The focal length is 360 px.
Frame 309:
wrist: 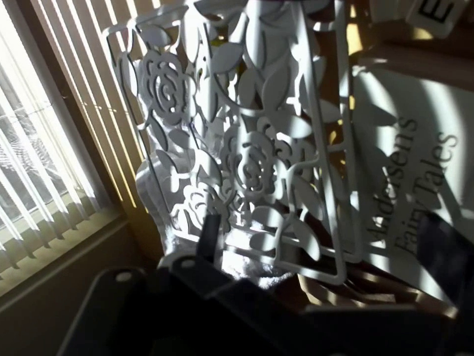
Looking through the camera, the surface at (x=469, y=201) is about 6.0 in away.
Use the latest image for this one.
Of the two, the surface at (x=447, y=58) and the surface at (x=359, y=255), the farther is the surface at (x=359, y=255).
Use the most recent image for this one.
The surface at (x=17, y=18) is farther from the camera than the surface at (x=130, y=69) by 5.0 in.
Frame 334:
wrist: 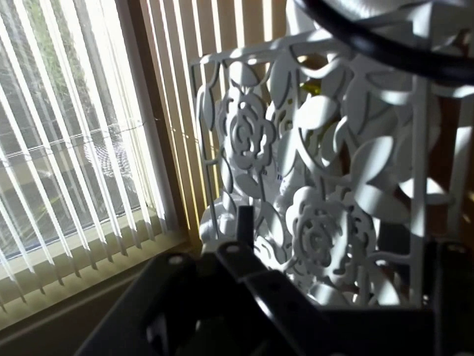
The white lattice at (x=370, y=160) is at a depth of 5.1 in.
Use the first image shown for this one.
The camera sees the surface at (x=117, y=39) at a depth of 11.7 in.
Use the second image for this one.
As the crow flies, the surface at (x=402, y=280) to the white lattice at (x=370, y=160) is 1.8 in.
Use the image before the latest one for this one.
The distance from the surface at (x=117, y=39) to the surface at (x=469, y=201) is 10.8 in.
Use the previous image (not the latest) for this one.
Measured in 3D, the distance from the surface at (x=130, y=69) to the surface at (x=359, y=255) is 8.3 in.
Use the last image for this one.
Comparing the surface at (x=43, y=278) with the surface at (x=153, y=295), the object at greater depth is the surface at (x=43, y=278).
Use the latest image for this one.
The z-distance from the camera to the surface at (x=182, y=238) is 20.5 in.
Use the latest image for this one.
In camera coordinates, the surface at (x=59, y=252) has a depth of 18.7 in.
